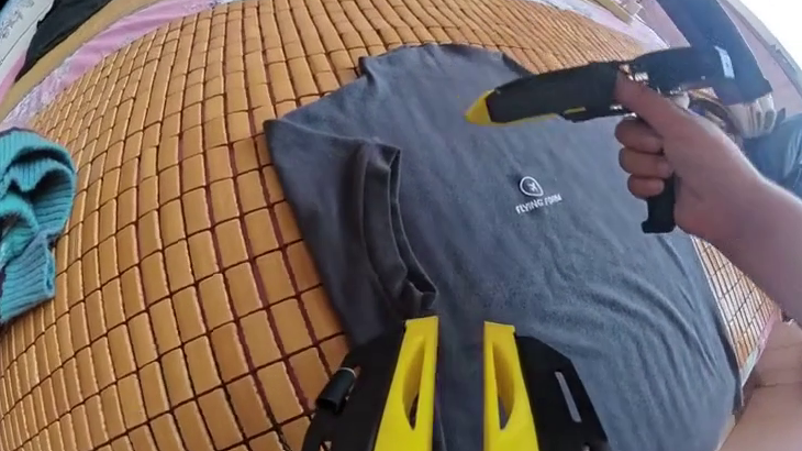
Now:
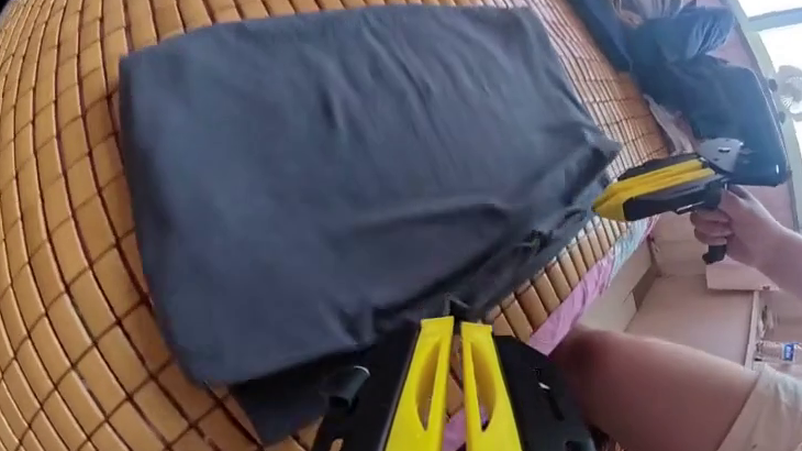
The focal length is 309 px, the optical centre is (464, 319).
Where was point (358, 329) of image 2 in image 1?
out of view
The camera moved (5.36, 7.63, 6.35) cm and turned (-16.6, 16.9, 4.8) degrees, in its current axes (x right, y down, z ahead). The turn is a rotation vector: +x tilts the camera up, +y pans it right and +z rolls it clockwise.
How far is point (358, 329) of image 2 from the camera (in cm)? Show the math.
Same point in image 1: out of view, so can't triangulate
Estimated depth ~ 19.7 cm
